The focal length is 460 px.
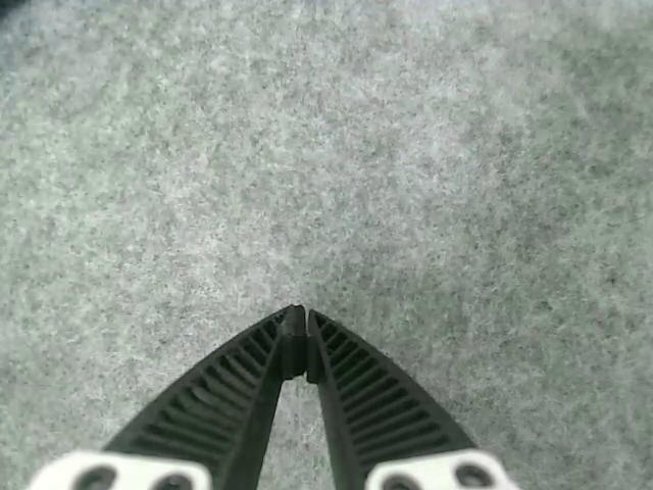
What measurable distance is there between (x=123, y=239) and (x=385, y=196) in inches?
3.26

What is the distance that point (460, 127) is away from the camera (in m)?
0.138

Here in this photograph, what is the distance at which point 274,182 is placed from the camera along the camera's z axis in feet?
0.467

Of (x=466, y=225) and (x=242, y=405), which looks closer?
(x=242, y=405)

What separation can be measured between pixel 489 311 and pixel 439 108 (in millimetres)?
62

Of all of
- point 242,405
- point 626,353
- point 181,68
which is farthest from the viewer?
point 181,68

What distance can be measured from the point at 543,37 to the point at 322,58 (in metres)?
0.067

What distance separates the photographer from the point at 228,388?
0.313ft

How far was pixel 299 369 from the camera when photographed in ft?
0.391

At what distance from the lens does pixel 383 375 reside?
10.3 cm

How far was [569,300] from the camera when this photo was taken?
13.1cm

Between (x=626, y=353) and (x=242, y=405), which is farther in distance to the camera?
(x=626, y=353)

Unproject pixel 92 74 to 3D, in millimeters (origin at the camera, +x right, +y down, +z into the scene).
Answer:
(-80, -56, 151)

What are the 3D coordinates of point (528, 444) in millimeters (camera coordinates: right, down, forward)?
(53, 55, 128)

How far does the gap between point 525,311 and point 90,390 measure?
13.2 centimetres

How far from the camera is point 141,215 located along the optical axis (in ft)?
0.476

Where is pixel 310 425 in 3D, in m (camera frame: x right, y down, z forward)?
(-0.008, 0.052, 0.135)

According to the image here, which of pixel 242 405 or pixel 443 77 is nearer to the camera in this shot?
pixel 242 405

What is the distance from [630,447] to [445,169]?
92mm

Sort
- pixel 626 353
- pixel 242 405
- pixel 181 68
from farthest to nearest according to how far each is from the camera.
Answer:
pixel 181 68
pixel 626 353
pixel 242 405

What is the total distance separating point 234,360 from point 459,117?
0.310ft

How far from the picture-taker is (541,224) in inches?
5.25

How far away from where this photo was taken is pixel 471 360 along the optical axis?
13.2 centimetres
